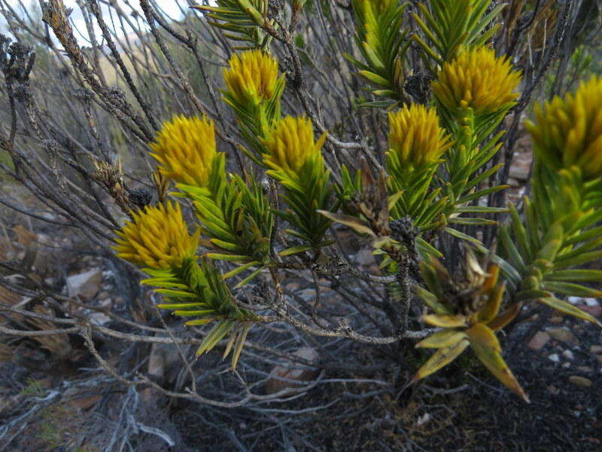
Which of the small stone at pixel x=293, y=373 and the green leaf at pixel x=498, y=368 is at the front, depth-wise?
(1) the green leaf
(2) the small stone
(1) the green leaf
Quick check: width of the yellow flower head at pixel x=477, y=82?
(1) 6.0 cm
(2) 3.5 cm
(2) 3.5 cm
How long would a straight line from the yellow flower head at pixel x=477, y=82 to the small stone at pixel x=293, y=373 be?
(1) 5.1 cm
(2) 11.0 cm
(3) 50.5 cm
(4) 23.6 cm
(3) 50.5 cm
